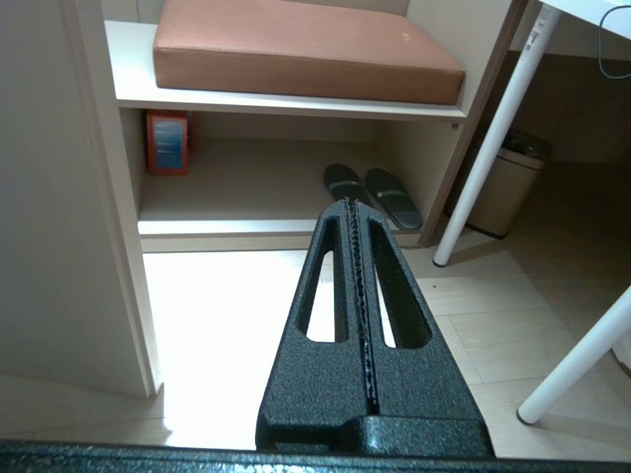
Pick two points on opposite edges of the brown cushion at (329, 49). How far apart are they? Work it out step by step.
Actual span: about 69.7 cm
Edge pixels: (155, 40), (452, 57)
Span in pixels = sqrt((452 - 155)^2 + (57 - 40)^2) = 297 px
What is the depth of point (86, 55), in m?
0.417
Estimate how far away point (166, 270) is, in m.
1.060
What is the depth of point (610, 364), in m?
1.036
